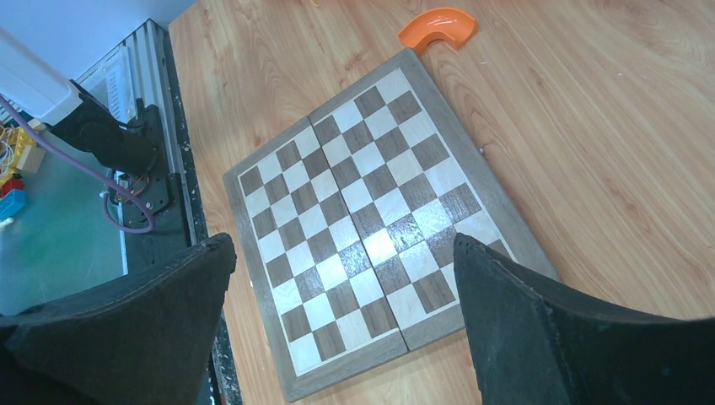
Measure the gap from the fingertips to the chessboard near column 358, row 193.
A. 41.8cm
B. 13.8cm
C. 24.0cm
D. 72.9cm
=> C. 24.0cm
